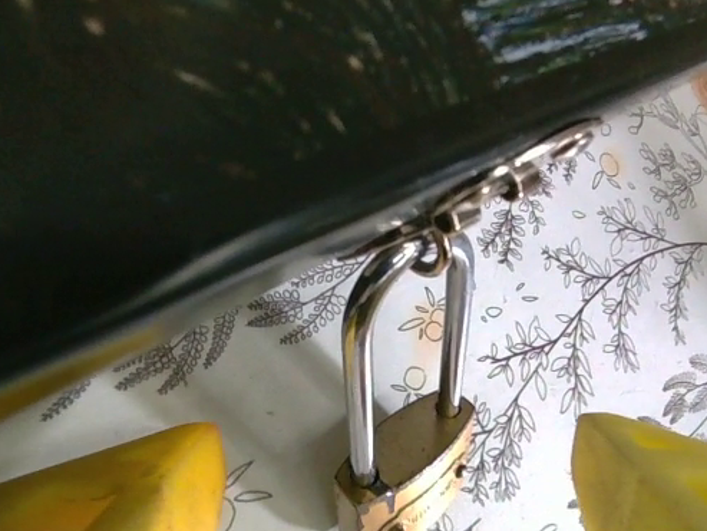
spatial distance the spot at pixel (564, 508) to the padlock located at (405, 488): 68 mm
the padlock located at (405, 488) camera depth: 98 mm
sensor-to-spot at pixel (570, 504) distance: 143 mm
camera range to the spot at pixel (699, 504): 63 mm
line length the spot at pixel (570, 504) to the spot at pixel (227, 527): 88 mm
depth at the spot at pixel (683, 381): 175 mm
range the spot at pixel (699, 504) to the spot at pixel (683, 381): 131 mm
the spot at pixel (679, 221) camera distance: 195 mm
